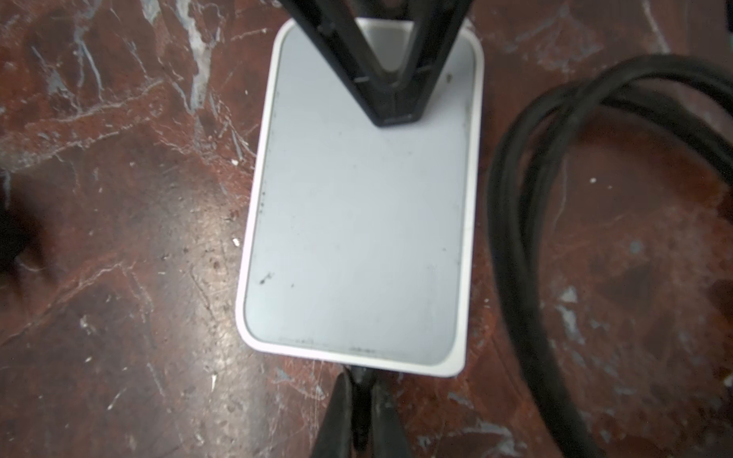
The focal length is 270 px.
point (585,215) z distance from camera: 105 millimeters
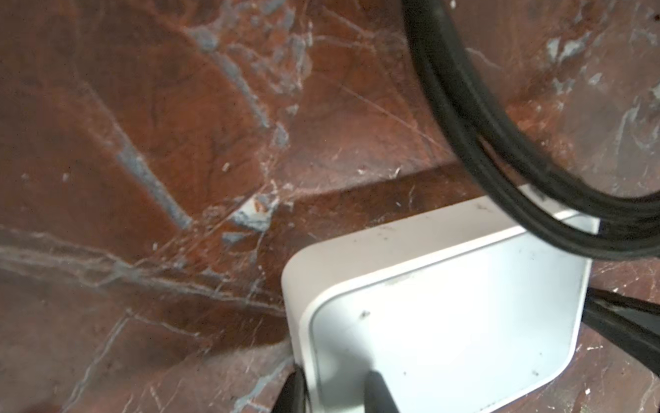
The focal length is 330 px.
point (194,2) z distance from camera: 73 millimeters
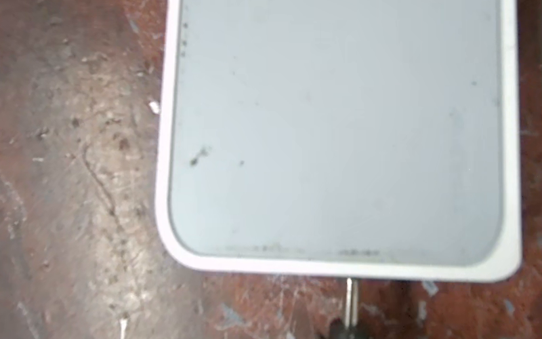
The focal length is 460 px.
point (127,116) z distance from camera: 122 millimeters
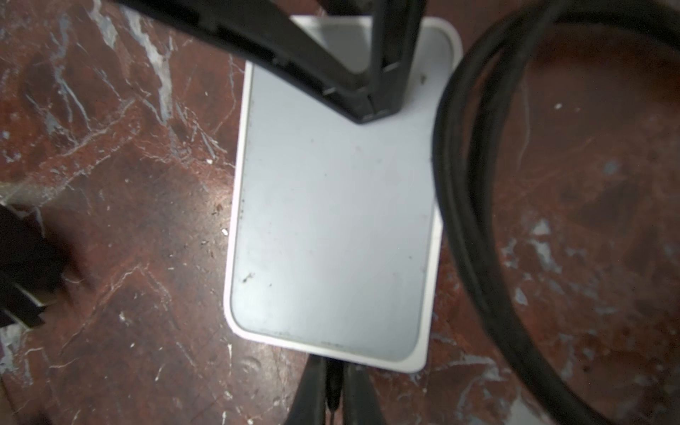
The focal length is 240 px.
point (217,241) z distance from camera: 109 millimeters
